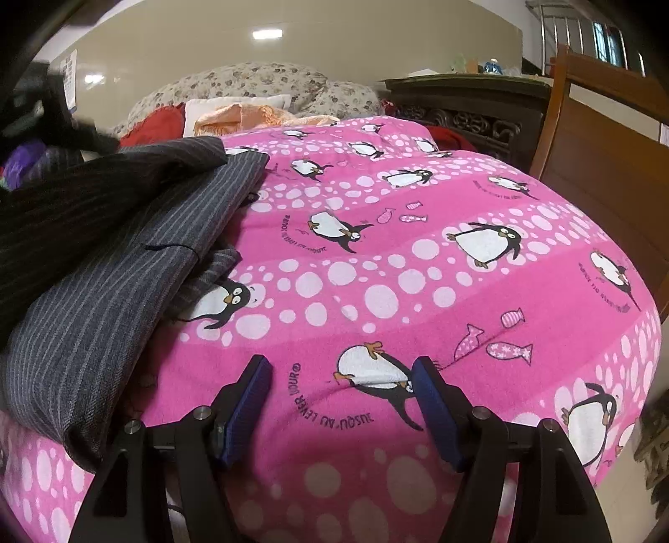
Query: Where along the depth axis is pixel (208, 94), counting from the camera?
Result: 678 millimetres
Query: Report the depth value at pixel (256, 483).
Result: 71 millimetres
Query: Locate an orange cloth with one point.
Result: (247, 115)
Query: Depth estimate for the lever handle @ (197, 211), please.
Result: I can't tell, because I don't see any lever handle.
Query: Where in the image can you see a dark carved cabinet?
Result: (468, 105)
